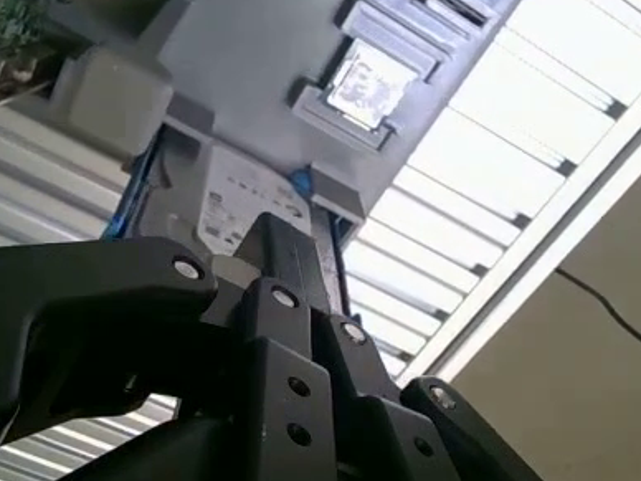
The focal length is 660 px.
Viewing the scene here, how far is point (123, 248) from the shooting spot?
0.10 metres

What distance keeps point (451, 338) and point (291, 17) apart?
236 millimetres

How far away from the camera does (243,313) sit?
4.44 inches

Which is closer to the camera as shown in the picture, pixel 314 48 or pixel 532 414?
pixel 314 48

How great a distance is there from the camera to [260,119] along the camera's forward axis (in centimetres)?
35.3

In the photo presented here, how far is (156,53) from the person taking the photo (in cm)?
23.5

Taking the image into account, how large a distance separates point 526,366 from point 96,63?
4.839 feet

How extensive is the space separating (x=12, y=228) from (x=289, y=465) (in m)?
0.36

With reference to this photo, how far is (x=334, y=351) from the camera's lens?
0.382 ft

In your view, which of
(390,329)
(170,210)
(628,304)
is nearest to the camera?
(170,210)

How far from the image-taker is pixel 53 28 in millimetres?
315

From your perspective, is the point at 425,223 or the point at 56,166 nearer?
the point at 56,166

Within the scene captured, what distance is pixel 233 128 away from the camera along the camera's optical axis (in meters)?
0.35

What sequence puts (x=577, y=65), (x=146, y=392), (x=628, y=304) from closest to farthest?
(x=146, y=392), (x=577, y=65), (x=628, y=304)

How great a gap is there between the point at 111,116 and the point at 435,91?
0.20 m

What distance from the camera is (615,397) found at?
1601 mm

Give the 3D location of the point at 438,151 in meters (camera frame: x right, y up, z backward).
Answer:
(0.066, 0.050, -0.380)

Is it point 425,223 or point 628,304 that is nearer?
point 425,223

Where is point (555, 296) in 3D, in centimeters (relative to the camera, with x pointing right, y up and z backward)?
(49.7, -12.1, -143.5)

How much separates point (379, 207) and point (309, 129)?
0.07 meters

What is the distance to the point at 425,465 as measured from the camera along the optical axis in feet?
0.29

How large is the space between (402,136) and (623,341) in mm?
1341

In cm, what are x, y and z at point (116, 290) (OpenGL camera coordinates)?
(-3.0, -0.7, -9.3)
